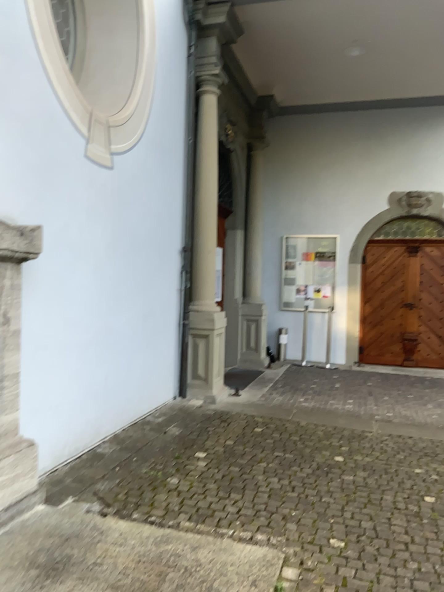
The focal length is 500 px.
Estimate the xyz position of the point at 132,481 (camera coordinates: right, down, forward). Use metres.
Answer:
(-0.61, 1.30, 3.38)

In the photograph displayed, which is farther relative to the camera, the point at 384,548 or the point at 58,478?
the point at 58,478

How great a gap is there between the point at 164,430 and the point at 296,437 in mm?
1222

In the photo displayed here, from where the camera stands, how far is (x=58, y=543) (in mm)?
2504

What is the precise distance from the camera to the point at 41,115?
10.4 ft

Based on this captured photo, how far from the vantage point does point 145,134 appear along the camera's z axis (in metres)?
4.76

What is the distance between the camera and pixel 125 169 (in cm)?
436

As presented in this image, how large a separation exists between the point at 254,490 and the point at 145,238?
2571mm

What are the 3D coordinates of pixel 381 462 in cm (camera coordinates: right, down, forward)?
(132, 142, 409)

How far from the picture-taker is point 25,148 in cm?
304

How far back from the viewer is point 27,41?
2.99m

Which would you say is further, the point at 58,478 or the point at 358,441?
the point at 358,441

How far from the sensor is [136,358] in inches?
190

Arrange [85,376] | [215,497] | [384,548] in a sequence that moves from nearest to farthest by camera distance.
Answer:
[384,548]
[215,497]
[85,376]

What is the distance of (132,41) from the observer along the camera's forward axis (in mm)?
4605

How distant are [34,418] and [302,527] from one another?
5.84 feet

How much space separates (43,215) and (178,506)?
2.02m

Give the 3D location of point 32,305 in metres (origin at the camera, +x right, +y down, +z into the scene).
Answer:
(-1.18, 0.10, 3.12)

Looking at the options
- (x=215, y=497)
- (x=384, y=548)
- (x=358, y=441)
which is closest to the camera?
(x=384, y=548)

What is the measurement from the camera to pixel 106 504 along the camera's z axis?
3002 millimetres

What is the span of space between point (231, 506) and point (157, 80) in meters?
3.96

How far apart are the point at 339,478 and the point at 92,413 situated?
197 centimetres

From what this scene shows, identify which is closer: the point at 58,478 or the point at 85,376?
the point at 58,478
